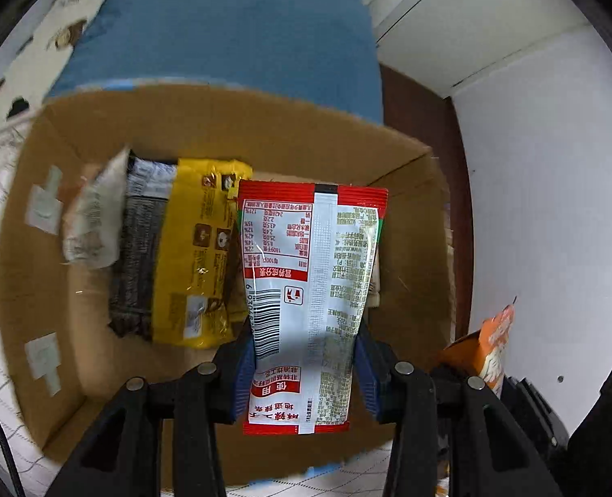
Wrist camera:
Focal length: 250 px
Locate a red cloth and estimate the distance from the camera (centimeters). No red cloth in this image
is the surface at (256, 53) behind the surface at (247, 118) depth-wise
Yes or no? Yes
